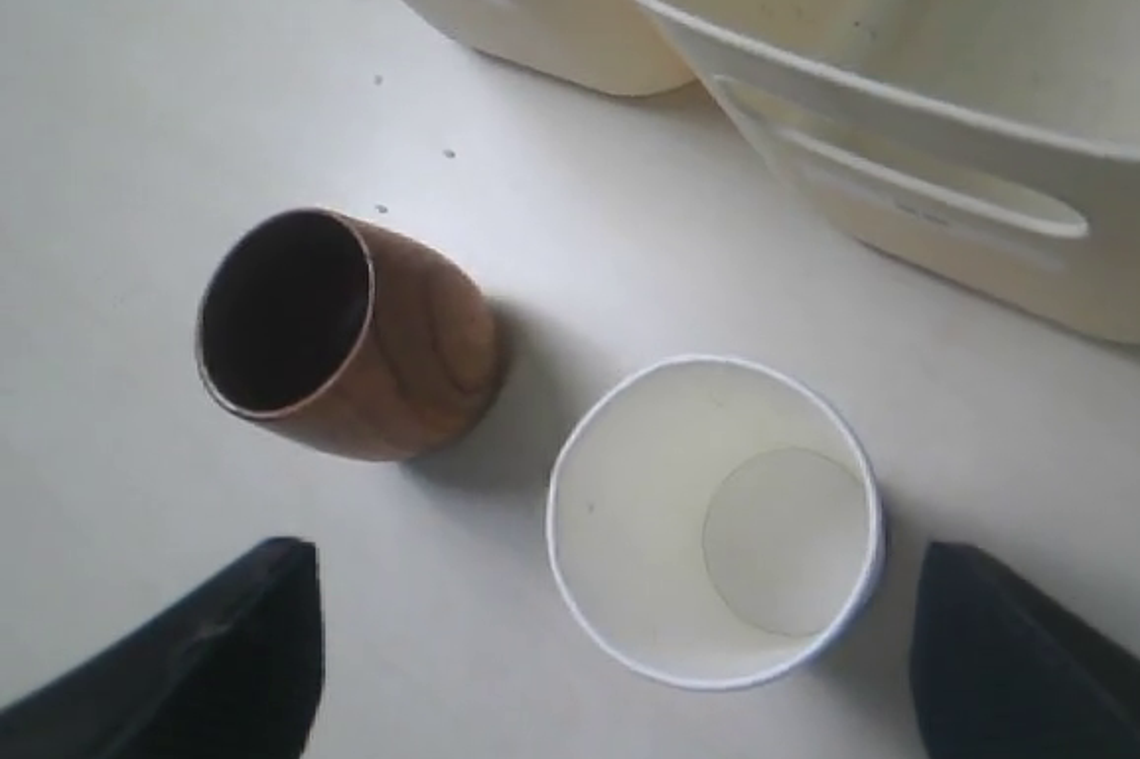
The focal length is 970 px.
If the camera pans right, does the wooden cup near (296, 365) leave the frame later or earlier than whatever is at the centre right now? Answer in JSON. -> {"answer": "earlier"}
To line the wooden cup near (296, 365) up vertically with the paper cup near (716, 527) in the picture, must the wooden cup near (296, 365) slide to the right? Answer in JSON. -> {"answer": "yes"}
Sweeping your gaze down the frame from its upper edge, which would you notice first, the wooden cup near (296, 365) or the paper cup near (716, 527)? Answer in JSON. -> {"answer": "the wooden cup"}
If y increases upward from the bottom of the image, is the y of the wooden cup near (296, 365) minus the y of the paper cup near (716, 527) negative or positive? Answer in JSON. -> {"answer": "positive"}
